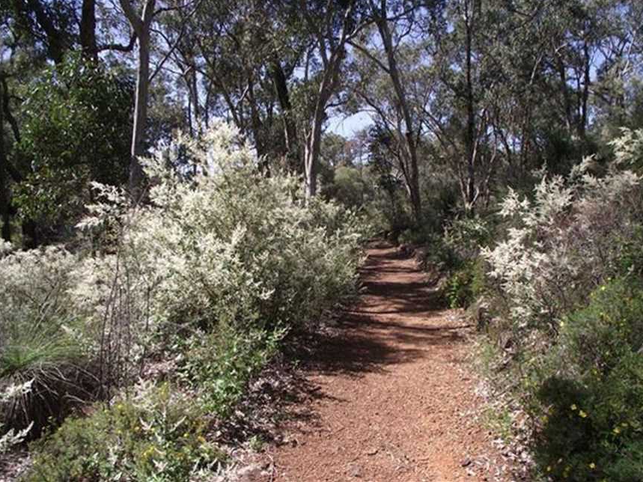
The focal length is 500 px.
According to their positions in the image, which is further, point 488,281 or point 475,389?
point 488,281

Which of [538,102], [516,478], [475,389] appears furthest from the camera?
[538,102]

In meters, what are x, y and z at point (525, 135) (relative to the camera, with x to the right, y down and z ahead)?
(8.92, -4.59, 21.74)

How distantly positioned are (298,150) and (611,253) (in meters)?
14.9

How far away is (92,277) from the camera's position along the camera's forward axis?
5252 millimetres

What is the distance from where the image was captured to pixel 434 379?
17.2 ft

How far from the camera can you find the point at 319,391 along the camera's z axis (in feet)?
16.2

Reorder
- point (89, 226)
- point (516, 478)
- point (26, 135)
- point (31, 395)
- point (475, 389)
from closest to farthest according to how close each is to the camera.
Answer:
point (516, 478) < point (31, 395) < point (475, 389) < point (89, 226) < point (26, 135)

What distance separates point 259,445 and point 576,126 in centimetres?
2387

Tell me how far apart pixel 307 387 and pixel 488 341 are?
82.5 inches

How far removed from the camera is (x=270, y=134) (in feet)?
71.1

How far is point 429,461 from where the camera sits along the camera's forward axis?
3638 millimetres

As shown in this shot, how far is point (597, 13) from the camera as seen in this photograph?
20730 millimetres

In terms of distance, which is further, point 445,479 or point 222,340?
point 222,340

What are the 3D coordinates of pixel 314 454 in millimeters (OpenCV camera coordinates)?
(-57, 1619, 3774)

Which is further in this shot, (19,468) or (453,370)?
(453,370)

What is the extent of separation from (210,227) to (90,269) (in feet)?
4.49

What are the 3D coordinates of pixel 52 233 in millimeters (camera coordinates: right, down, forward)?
(-9631, -254, 17835)

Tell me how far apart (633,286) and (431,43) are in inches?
744

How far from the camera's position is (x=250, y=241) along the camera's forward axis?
591 cm

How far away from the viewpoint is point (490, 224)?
10.0m

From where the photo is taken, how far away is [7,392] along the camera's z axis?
3756mm

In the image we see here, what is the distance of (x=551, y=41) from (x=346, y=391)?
2066cm
